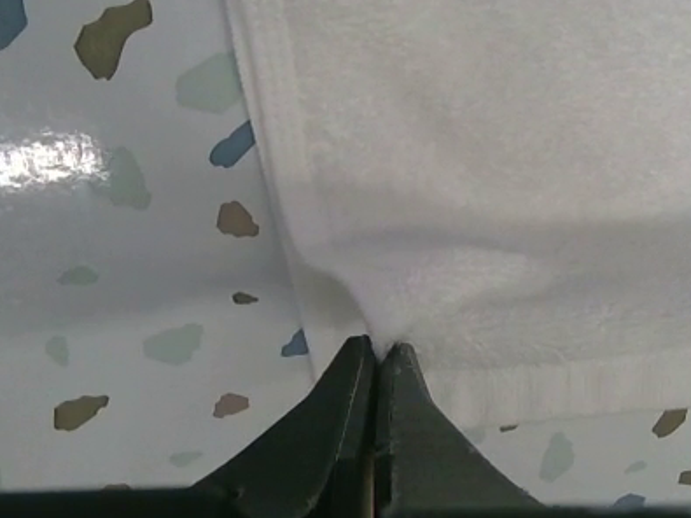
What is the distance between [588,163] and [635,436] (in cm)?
11.2

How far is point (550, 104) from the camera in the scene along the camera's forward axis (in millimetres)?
166

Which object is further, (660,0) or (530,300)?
(530,300)

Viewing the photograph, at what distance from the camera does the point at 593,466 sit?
0.23 metres

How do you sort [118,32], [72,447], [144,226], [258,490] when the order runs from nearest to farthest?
[258,490] → [118,32] → [144,226] → [72,447]

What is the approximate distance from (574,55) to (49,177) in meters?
0.12

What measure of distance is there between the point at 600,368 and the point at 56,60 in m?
0.17

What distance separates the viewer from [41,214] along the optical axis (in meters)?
0.16

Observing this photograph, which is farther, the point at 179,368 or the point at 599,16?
the point at 179,368

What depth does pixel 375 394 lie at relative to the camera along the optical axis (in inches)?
4.41

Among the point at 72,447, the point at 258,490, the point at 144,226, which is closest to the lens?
the point at 258,490

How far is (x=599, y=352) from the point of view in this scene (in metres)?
0.21

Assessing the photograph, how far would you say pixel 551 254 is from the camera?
7.35 inches

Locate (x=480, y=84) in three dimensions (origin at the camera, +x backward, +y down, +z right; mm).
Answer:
(-162, -42, 33)

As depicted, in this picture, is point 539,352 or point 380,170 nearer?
point 380,170

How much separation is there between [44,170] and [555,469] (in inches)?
7.21

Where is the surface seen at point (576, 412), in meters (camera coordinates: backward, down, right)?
(-0.218, 0.050, 0.076)

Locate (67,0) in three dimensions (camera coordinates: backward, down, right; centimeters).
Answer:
(-14.0, -5.2, -5.5)

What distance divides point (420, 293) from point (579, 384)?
0.223ft

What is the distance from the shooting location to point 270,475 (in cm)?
7.9

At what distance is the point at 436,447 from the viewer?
0.284 ft

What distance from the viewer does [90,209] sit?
16.1cm
